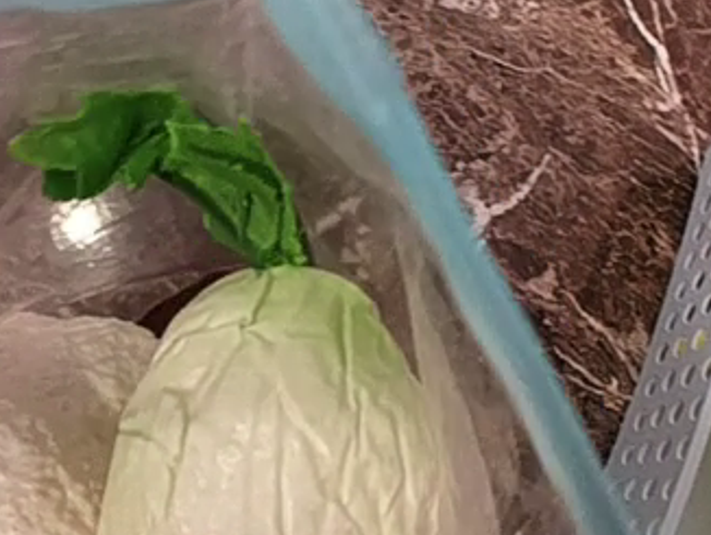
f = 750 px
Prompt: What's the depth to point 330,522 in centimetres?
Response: 8.1 centimetres.

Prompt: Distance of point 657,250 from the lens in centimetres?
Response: 33.3 centimetres.

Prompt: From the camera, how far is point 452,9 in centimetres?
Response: 35.0 centimetres.

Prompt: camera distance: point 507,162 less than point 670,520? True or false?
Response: False.

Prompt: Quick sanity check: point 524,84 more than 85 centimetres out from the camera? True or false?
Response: False.

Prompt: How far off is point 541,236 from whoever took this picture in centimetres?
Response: 32.6 centimetres.

